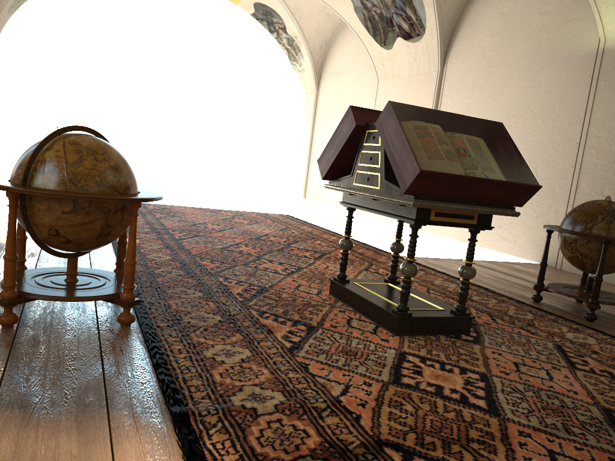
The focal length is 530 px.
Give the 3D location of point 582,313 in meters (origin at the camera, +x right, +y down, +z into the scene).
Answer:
(3.35, 0.88, 6.48)

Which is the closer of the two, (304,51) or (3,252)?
(3,252)

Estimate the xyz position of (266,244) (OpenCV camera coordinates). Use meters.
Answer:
(-0.65, 0.06, 8.54)

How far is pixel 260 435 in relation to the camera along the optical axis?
262cm

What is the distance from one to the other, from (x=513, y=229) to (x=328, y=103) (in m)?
10.6

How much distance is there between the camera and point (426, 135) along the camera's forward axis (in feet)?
14.1

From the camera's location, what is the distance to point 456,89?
43.6 ft

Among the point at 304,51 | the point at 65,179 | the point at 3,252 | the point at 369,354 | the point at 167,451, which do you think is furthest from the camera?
the point at 304,51

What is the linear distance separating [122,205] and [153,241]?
3.71 metres

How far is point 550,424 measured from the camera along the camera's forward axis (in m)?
3.16

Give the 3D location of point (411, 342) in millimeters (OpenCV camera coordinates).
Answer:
(859, 836, 4390)

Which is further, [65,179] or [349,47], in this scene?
[349,47]

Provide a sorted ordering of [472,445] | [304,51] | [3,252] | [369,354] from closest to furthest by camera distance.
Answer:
[472,445] < [369,354] < [3,252] < [304,51]

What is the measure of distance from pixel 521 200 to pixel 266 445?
3.17 meters

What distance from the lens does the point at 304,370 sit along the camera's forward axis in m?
3.51

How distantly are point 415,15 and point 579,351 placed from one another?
1126 cm

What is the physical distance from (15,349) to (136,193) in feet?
4.56

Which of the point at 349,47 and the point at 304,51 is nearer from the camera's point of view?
the point at 349,47

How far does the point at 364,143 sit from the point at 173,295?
7.42 ft

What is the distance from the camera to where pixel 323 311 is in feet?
16.5

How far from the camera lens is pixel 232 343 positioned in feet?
12.6

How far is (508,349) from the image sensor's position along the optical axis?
4542mm

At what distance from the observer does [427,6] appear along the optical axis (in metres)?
13.1
